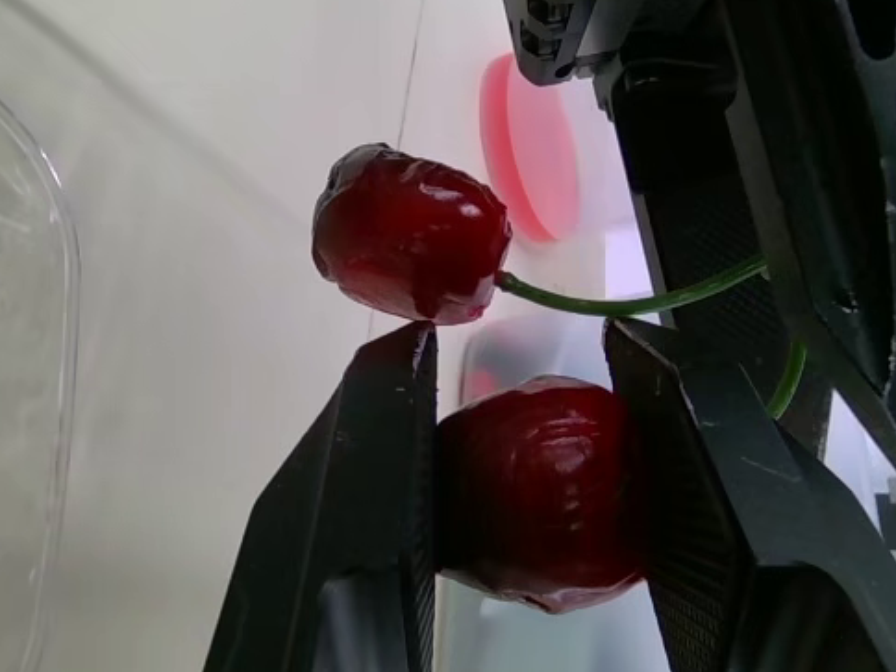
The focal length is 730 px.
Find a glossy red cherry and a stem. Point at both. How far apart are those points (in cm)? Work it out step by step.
Glossy red cherry: pixel (410, 236), depth ≈ 9.6 cm
Stem: pixel (676, 300), depth ≈ 10.5 cm
Offset across the image ≈ 3.9 cm
Depth offset = 10.5 - 9.6 = 0.9 cm
Straight-line distance = sqrt(offset across the image^2 + depth offset^2) = sqrt(3.9^2 + 0.9^2) = 4.0 cm
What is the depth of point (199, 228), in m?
0.287
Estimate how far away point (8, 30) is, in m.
0.230
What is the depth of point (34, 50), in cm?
23.7
